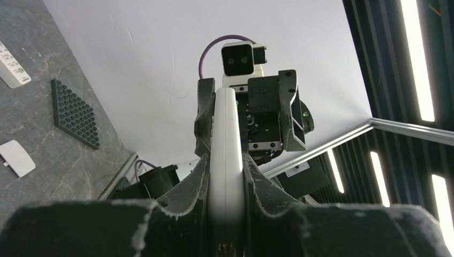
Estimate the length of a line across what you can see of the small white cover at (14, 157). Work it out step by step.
Real size ≈ 4.9 cm
Opposite edges: (4, 143), (26, 173)
Size in pixels = sqrt((26 - 4)^2 + (173 - 143)^2) = 37 px
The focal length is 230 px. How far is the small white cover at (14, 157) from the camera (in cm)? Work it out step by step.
Depth = focal length * real size / size in pixels = 230 * 4.9 / 37 = 30.5 cm
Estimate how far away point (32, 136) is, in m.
0.372
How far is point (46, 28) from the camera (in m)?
0.579
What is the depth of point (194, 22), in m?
0.776
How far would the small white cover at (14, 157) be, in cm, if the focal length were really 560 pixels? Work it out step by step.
Depth = focal length * real size / size in pixels = 560 * 4.9 / 37 = 74.2 cm
